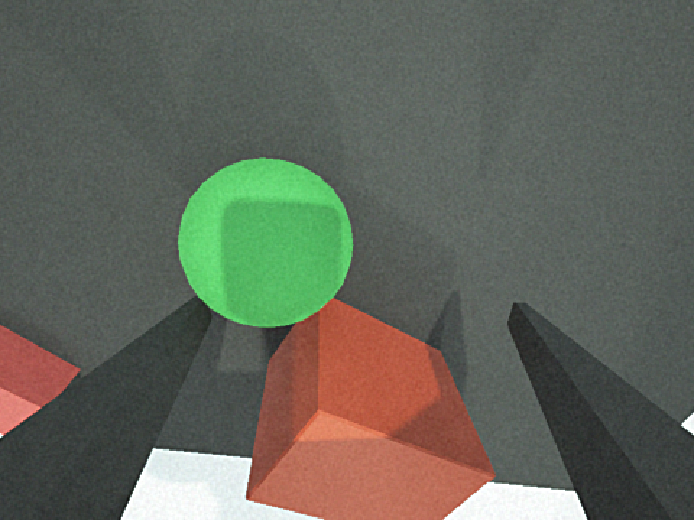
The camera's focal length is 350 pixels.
(1) Which one is closer up, the block at (363,425) or the spot at (246,373)? Answer in a sentence.
Solution: I'd say the block at (363,425).
(2) Depth of the ball at (265,243) from the viewer? A rough figure will do. Answer in a sentence.
Solution: The depth is 10 cm.
(3) The spot at (464,98) is how far from the camera? A rough figure will do. Answer in a sentence.
Solution: I'd estimate 13 cm.
(4) For this image, determine the depth of the spot at (459,169). A rough figure will do. Tell me briefly.
Solution: 14 cm.
